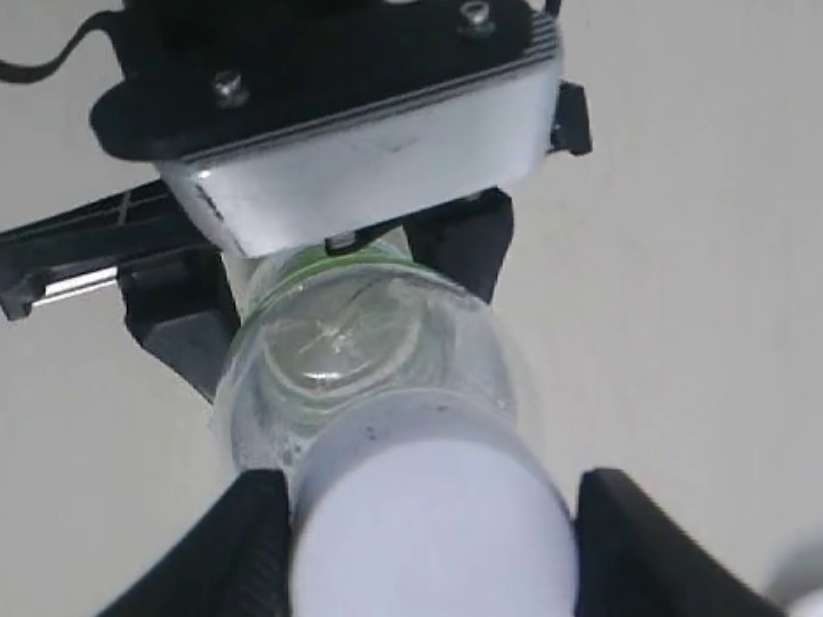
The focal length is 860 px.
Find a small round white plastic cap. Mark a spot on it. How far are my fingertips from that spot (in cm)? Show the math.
Where the fingertips would meet: at (436, 540), depth ~ 12.0 cm
Small round white plastic cap: at (405, 459), depth ~ 11.7 cm
Ahead = object depth - fingertip depth = 11.7 - 12.0 = -0.3 cm
Right of the fingertips ~ -0.4 cm
Down from the fingertips ~ -1.2 cm
Distance = sqrt(ahead**2 + right**2 + down**2) = sqrt((-0.3)**2 + (-0.4)**2 + (-1.2)**2) = 1.3 cm
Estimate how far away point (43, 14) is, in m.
0.331
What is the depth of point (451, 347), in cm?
16.2
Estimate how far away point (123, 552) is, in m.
0.332
